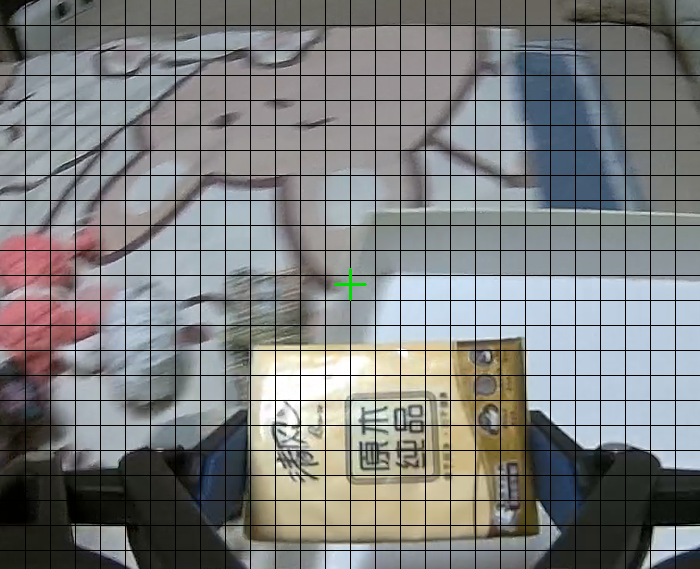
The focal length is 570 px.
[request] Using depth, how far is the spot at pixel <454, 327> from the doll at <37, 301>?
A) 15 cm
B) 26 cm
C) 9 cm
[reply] B) 26 cm
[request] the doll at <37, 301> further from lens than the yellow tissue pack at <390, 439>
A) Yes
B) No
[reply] A) Yes
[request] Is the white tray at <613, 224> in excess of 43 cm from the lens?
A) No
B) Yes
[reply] A) No
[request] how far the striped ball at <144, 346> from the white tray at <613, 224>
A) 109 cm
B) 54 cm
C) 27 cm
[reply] C) 27 cm
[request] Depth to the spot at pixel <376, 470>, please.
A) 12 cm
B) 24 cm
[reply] A) 12 cm
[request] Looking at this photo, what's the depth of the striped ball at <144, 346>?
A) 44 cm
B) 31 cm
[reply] B) 31 cm
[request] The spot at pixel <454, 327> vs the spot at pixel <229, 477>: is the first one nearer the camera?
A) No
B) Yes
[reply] A) No
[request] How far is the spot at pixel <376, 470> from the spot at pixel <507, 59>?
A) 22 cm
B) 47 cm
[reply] B) 47 cm
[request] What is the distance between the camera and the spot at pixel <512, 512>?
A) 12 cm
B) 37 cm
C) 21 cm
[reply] A) 12 cm
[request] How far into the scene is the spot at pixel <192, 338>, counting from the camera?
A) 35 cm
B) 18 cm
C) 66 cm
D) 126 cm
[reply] A) 35 cm
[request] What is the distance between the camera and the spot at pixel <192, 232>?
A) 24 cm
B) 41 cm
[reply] B) 41 cm
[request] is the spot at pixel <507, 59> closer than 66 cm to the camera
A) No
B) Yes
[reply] B) Yes
